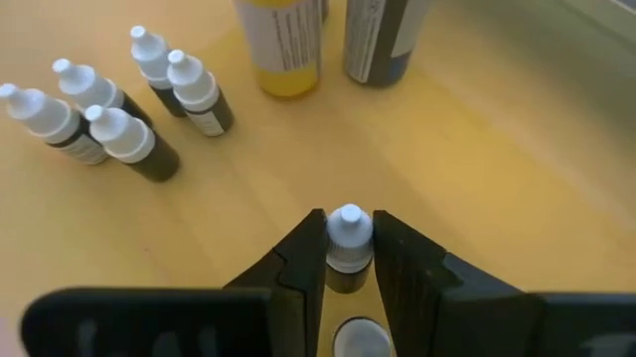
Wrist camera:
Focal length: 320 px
Along whichever side is longest, how long is the white cap at [122, 133] (metres)? No need to be exact. Tell me briefly.

Best guess, 0.03 m.

Say the depth of the white cap at [122, 133]. Report lengths in metres. No need to be exact. Tell me briefly.

I'd estimate 0.12 m.

Would the white-capped bottle at [197, 90] go between two walls 0.036 m apart? Reply YES or NO.

YES.

Does a 0.03 m opening suffice to grasp the white cap at [122, 133] across its width? Reply YES or NO.

YES.

